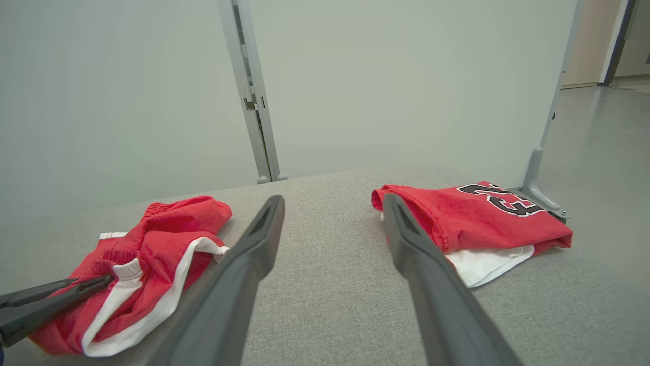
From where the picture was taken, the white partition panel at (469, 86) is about 79.7 centimetres away.
